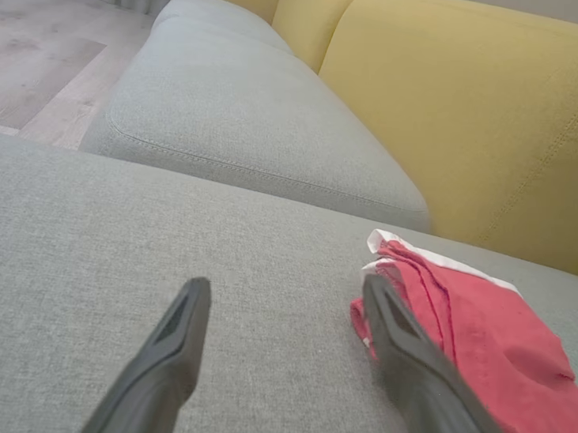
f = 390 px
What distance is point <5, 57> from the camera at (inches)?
It's roughly 57.2 inches from the lens.

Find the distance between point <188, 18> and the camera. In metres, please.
Roughly 1.311 metres from the viewpoint.

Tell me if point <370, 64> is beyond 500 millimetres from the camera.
yes

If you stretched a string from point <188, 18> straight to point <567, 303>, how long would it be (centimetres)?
My estimate is 132.1 centimetres.

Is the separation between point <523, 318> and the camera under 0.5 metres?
yes

